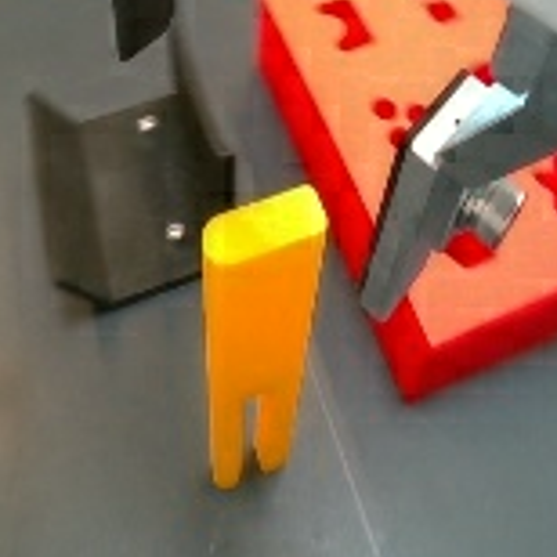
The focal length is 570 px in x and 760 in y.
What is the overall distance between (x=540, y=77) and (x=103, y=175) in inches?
12.54

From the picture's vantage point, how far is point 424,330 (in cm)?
28.6

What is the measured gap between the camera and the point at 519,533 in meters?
0.30

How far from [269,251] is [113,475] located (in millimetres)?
165

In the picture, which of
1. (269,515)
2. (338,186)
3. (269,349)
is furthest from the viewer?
(338,186)

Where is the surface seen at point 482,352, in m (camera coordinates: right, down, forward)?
(0.108, 0.029, 0.316)

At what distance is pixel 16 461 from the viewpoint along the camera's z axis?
0.29 meters

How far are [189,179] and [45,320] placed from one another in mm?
115

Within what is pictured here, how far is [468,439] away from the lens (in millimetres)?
317

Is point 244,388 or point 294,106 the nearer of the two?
point 244,388

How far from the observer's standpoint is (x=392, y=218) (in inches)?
4.43

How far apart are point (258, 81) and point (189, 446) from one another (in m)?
0.22

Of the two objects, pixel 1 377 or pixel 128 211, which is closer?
pixel 1 377

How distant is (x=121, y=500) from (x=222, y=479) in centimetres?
5.3

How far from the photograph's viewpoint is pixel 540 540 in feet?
0.98

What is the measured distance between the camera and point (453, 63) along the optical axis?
1.223 ft

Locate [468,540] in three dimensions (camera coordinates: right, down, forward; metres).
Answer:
(0.093, 0.097, 0.294)

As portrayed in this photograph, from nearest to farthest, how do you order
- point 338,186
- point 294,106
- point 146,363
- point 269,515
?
point 269,515 → point 146,363 → point 338,186 → point 294,106

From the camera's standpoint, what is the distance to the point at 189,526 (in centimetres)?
28.4

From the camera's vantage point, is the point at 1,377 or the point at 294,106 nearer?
the point at 1,377

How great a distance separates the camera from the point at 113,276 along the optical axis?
0.33 meters

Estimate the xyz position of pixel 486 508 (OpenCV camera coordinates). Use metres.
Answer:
(0.104, 0.087, 0.302)

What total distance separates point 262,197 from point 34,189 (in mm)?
154
